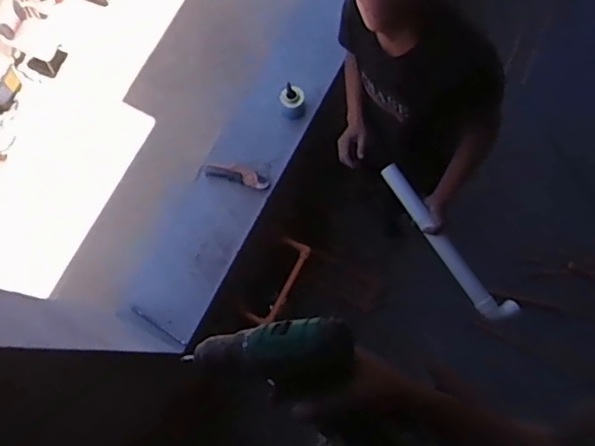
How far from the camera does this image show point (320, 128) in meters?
2.022

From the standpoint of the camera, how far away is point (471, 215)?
1.485m

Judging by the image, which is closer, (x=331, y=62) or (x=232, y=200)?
(x=232, y=200)

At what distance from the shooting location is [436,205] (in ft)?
4.960

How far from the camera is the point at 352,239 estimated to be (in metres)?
2.300

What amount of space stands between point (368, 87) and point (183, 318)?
861 mm

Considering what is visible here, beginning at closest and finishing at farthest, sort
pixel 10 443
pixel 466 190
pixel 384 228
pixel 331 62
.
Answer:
1. pixel 10 443
2. pixel 466 190
3. pixel 331 62
4. pixel 384 228

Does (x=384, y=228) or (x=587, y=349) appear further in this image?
(x=384, y=228)

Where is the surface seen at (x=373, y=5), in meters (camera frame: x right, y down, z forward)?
(0.157, -0.448, 1.159)

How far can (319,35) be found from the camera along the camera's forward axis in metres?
1.981

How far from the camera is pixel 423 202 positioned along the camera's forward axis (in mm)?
1535

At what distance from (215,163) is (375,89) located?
560 millimetres

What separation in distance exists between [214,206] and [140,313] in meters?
0.386

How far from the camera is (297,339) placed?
0.506 meters

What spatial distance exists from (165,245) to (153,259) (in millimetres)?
55

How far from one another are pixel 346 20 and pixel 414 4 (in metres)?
0.320

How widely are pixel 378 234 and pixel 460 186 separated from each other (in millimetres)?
839

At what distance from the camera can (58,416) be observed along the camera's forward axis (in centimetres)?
86.8

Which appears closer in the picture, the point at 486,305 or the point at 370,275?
the point at 486,305

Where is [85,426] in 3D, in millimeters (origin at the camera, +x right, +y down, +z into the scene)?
(-334, 321, 885)

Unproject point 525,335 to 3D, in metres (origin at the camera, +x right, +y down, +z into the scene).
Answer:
(0.784, 0.387, 1.935)

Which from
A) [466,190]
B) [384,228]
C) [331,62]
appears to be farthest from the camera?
[384,228]

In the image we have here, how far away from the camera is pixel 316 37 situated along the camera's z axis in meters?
2.006
